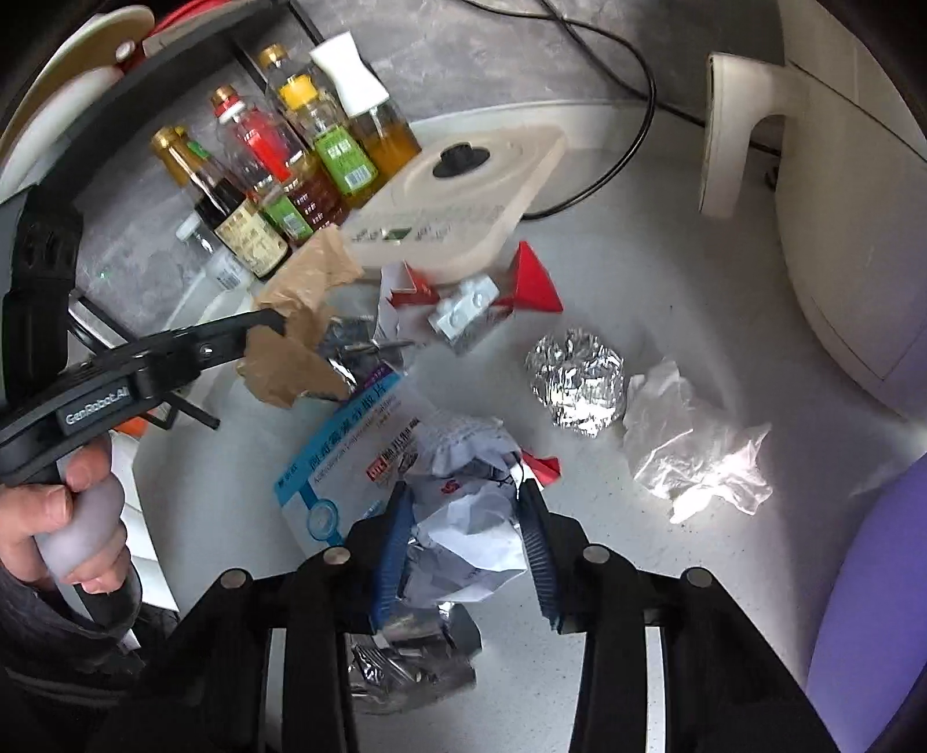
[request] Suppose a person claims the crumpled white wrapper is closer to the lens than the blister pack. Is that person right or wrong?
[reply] right
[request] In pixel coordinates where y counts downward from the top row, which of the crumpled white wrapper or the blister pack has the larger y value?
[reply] the crumpled white wrapper
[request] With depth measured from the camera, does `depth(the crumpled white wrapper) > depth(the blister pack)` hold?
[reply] no
